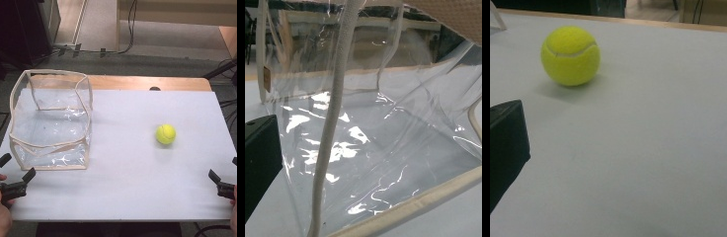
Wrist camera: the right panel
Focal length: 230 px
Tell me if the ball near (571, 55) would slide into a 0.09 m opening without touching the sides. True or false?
True
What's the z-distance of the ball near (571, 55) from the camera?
23.1 cm from the camera.
